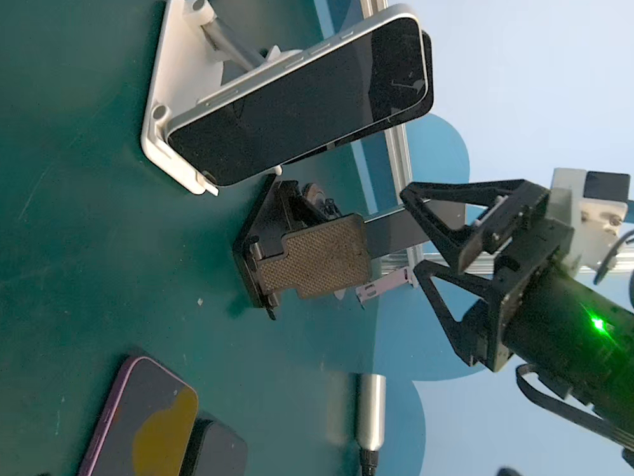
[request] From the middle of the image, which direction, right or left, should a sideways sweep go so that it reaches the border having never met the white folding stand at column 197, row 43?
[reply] right
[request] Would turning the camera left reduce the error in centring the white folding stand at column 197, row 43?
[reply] yes
